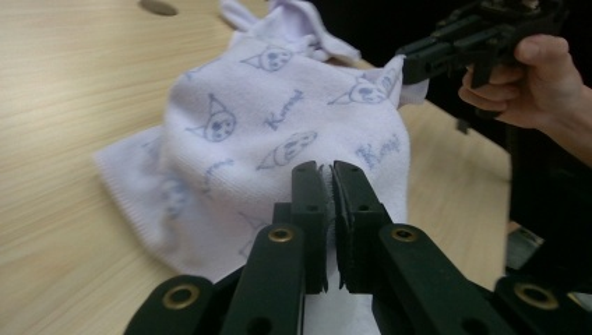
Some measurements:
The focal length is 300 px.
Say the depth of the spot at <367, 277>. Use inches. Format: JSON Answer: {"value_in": 3.0}
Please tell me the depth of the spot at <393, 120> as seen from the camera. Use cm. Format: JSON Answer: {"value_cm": 13.9}
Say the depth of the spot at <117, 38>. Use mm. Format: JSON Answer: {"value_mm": 331}
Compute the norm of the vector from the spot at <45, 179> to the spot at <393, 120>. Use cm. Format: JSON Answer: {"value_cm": 21.7}
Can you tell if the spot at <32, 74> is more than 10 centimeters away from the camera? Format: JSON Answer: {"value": true}
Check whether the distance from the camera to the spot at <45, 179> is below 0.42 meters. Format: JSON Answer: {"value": true}
